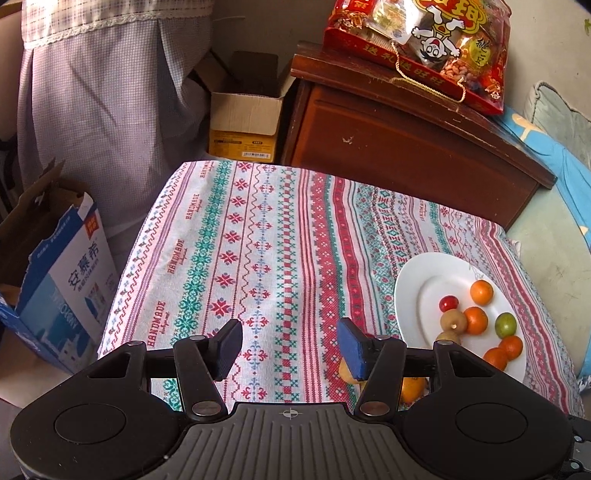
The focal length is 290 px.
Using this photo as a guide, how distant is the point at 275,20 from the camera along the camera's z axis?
560 mm

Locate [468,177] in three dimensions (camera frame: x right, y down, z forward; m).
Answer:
(0.275, -0.102, 0.389)

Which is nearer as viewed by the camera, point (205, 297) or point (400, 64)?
point (205, 297)

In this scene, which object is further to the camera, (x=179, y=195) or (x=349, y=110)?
(x=349, y=110)

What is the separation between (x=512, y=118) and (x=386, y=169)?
16.49 inches

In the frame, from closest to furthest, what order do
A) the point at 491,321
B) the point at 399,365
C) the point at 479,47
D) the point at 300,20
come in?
1. the point at 399,365
2. the point at 491,321
3. the point at 479,47
4. the point at 300,20

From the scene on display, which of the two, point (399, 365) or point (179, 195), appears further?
point (179, 195)

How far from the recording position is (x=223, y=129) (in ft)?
1.557

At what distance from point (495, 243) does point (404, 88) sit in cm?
31.7

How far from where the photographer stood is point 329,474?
3.8 cm

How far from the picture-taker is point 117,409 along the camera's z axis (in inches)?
1.97

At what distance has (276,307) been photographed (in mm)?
238

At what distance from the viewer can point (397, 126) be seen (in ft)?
1.132

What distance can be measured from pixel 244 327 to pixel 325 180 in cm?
22.4

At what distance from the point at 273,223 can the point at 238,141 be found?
10.30 inches

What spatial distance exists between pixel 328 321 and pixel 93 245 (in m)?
0.412

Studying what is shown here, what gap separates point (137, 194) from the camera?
457 mm

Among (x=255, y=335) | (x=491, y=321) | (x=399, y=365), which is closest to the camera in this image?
(x=399, y=365)

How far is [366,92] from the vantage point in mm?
304

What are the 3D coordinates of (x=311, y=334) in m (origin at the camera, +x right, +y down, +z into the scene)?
(0.013, 0.079, 0.233)

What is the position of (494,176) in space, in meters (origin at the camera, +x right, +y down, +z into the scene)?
(0.324, -0.109, 0.379)

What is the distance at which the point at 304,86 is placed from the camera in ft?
1.069

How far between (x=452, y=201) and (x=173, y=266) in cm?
42.2
